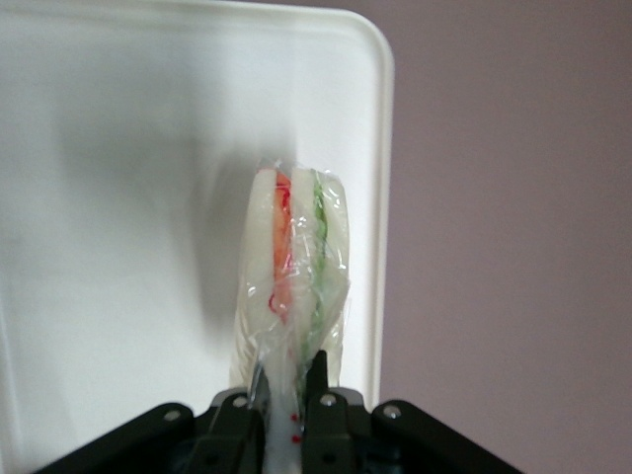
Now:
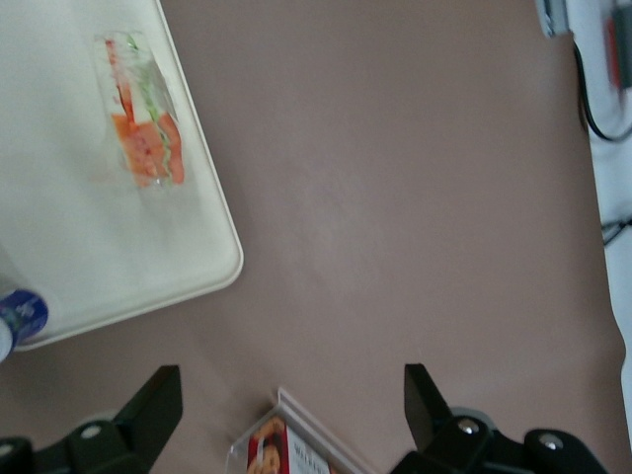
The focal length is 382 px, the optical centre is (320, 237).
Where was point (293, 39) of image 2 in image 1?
[519, 239]
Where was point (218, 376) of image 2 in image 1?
out of view
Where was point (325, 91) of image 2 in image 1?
[530, 307]
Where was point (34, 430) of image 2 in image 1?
out of view
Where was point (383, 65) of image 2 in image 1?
[602, 291]
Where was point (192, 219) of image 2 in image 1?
hidden
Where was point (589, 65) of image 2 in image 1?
out of view
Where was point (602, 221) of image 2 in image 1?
out of view
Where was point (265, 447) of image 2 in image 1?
out of view
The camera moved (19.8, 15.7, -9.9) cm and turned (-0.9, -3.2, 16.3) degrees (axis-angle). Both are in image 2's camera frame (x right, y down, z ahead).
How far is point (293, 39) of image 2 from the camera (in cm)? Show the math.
Match in image 1: (519, 239)
Lens distortion: small
With the camera's turn undone = (519, 239) rotated by (0.9, 3.2, -16.3) degrees = (538, 172)
Parallax in x = 538 - 293 = 245 px
Pixels from centre = 538 - 320 = 218 px
Depth = (focal length * move right - pixels from centre * move ahead) / parallax = (382 * 19.8 - 218 * (-9.9)) / 245 = (7563.6 - (-2158.2)) / 245 = 9721.8 / 245 = 39.7 cm
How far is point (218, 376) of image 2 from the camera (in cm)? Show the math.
Match in image 1: out of view, so can't triangulate
Estimated depth ~ 43.3 cm
